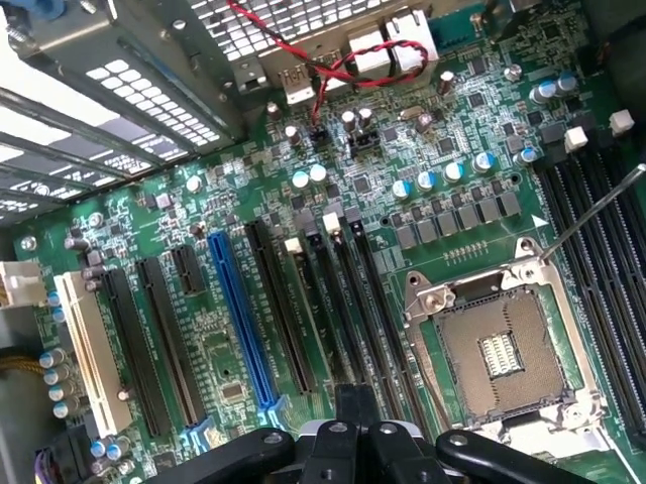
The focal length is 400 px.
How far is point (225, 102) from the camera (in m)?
0.189
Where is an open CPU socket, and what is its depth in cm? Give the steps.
Position in the image: (500, 353)
Endpoints: (429, 387), (579, 335)
Size in the image = √((579 − 429)² + (387 − 335)²) = 159 px
Real size ≈ 7.7 cm
Depth = focal length × real size ÷ size in the image = 400 × 7.7 ÷ 159 = 19.4 cm
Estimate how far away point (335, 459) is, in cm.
8.3
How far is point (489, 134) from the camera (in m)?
0.196
